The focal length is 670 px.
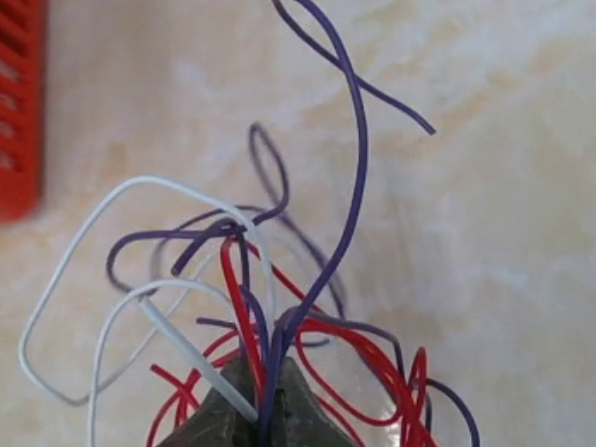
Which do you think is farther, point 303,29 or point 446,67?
point 303,29

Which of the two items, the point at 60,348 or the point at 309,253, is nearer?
the point at 309,253

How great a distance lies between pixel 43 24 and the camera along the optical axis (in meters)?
0.346

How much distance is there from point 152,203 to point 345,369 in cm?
11.5

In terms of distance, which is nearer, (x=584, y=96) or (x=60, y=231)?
(x=584, y=96)

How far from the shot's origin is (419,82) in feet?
0.887

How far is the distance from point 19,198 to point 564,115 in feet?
0.750

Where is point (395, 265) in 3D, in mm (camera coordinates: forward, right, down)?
(255, 37, 16)

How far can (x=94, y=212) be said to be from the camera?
0.999ft

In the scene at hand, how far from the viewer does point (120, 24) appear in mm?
331

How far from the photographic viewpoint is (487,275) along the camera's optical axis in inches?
9.53

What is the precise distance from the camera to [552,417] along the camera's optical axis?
22.3 centimetres

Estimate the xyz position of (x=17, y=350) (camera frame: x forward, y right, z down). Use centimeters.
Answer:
(30.5, -13.1, 6.0)

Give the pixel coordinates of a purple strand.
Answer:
[362,149]

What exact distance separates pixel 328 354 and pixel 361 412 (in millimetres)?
25

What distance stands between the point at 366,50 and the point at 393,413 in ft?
0.480

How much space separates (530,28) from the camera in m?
0.261

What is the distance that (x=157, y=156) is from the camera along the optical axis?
304 millimetres
